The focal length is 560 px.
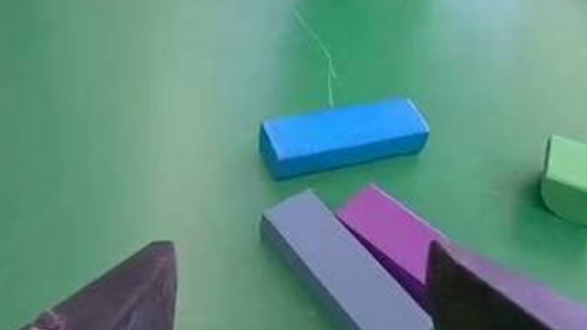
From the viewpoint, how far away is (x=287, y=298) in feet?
0.699

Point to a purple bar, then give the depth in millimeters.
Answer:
(397,234), 220 millimeters

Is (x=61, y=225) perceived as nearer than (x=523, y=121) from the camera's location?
Yes

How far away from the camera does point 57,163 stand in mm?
244

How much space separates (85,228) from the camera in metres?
0.223

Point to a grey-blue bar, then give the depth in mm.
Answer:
[354,296], 201 mm

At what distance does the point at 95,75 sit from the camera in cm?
28.7

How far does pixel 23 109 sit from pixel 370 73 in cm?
18.1

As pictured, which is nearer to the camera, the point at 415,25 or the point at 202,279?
the point at 202,279

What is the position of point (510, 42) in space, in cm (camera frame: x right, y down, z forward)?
(13.1, -7.4, 35.0)

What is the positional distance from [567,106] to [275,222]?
0.189 metres

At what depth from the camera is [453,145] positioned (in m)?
0.281

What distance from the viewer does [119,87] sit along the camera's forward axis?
0.283m

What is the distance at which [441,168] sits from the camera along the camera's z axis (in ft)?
0.882

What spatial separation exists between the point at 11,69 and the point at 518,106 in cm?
26.8

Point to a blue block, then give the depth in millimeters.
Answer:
(342,137), 255 millimeters

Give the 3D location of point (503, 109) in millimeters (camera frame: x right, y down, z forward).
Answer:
(111, -29, 304)

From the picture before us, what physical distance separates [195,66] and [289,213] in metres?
0.117

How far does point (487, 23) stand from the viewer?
1.184 ft

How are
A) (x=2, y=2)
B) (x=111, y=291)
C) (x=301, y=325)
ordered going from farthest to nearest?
(x=2, y=2), (x=301, y=325), (x=111, y=291)
